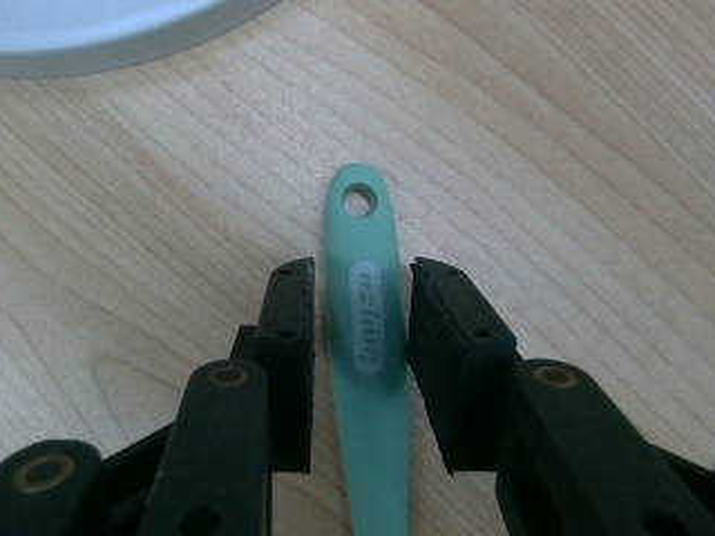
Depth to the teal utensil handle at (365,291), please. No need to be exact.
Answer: 92 mm.
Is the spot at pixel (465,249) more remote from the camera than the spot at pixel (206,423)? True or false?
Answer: True.
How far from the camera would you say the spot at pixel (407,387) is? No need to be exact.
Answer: Roughly 92 mm.
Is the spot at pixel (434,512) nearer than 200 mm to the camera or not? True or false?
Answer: True.
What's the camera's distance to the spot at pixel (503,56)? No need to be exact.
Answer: I'd say 119 mm.
